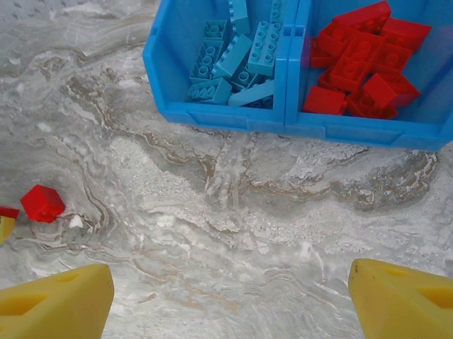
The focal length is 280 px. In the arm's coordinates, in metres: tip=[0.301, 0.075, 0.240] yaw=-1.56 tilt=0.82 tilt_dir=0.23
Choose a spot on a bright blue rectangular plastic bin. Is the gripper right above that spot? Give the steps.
Bright blue rectangular plastic bin: at (422, 126)
Going straight down, the gripper lands at: (279, 271)
Offset right in the image ≈ 0.147 m
Offset up in the image ≈ 0.124 m
Image right, in the arm's axes = (cos(yaw), sin(yaw)) = (cos(-1.56), sin(-1.56)) = (0.011, -1.000)
Image up, in the arm's axes = (-sin(yaw), cos(yaw)) = (1.000, 0.011)
Move = offset right × image right + offset up × image up = 0.147 × (0.011, -1.000) + 0.124 × (1.000, 0.011) = (0.126, -0.146) m
Target = tip + move = (0.301, 0.075) + (0.126, -0.146) = (0.427, -0.071) m
Distance to move = √(0.126² + (-0.146)²) = 0.193 m
Lined up (within 0.02 m)? 0.193 ≥ 0.02, so no
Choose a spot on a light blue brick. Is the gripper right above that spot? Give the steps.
Light blue brick: at (213, 91)
Going straight down, the gripper lands at: (279, 271)
Offset right in the image ≈ -0.058 m
Offset up in the image ≈ 0.206 m
Image right, in the arm's axes = (cos(yaw), sin(yaw)) = (cos(-1.56), sin(-1.56)) = (0.011, -1.000)
Image up, in the arm's axes = (-sin(yaw), cos(yaw)) = (1.000, 0.011)
Move = offset right × image right + offset up × image up = -0.058 × (0.011, -1.000) + 0.206 × (1.000, 0.011) = (0.205, 0.060) m
Target = tip + move = (0.301, 0.075) + (0.205, 0.060) = (0.506, 0.135) m
Distance to move = √(0.205² + 0.060²) = 0.214 m
Lined up (within 0.02 m)? 0.214 ≥ 0.02, so no
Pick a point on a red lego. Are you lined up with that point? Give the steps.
Red lego: at (43, 205)
Going straight down, the gripper lands at: (279, 271)
Offset right in the image ≈ -0.296 m
Offset up in the image ≈ 0.087 m
Image right, in the arm's axes = (cos(yaw), sin(yaw)) = (cos(-1.56), sin(-1.56)) = (0.011, -1.000)
Image up, in the arm's axes = (-sin(yaw), cos(yaw)) = (1.000, 0.011)
Move = offset right × image right + offset up × image up = -0.296 × (0.011, -1.000) + 0.087 × (1.000, 0.011) = (0.084, 0.297) m
Target = tip + move = (0.301, 0.075) + (0.084, 0.297) = (0.385, 0.372) m
Distance to move = √(0.084² + 0.297²) = 0.309 m
Lined up (within 0.02 m)? 0.309 ≥ 0.02, so no
